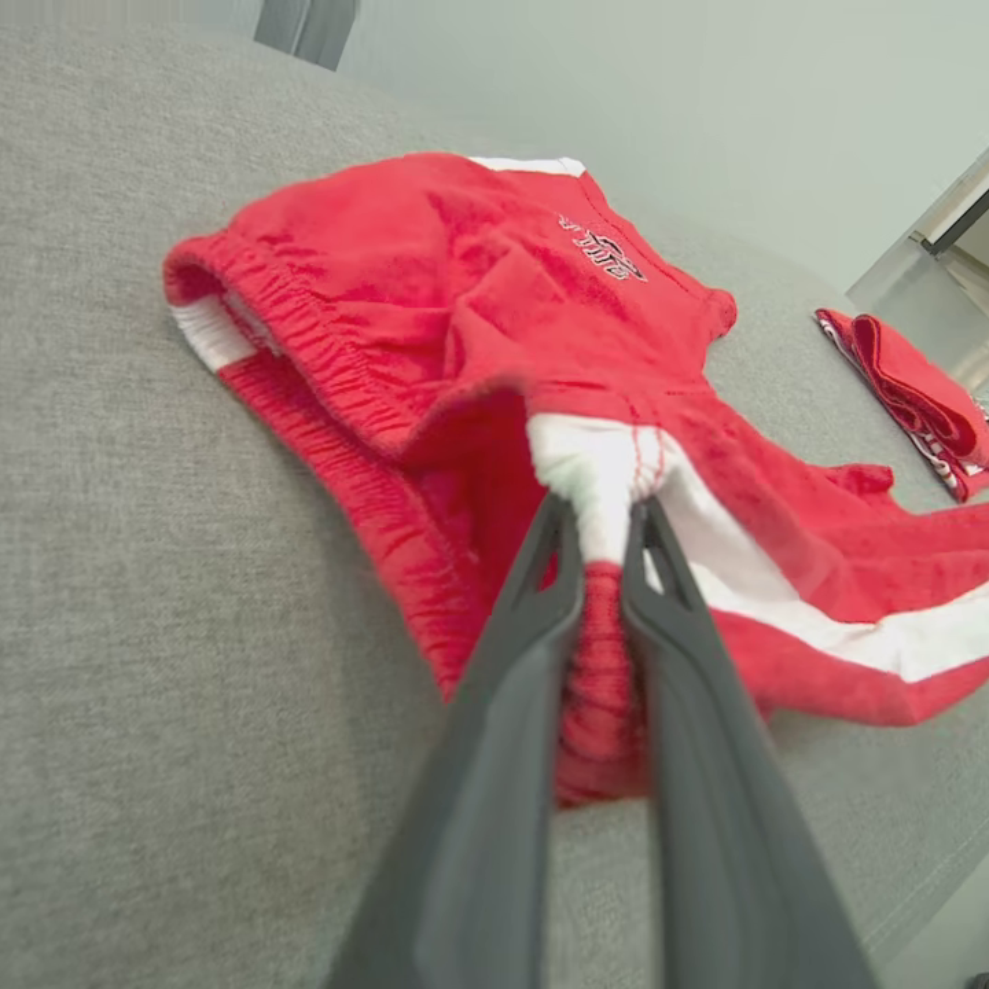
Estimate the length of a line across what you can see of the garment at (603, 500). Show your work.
True size ≈ 24.1 cm
Edge pixels: (179, 244), (943, 706)
Size in the image = sqrt((943 - 179)^2 + (706 - 244)^2) = 893 px
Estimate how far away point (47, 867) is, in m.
0.111
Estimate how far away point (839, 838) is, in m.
0.228
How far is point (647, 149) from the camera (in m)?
0.831
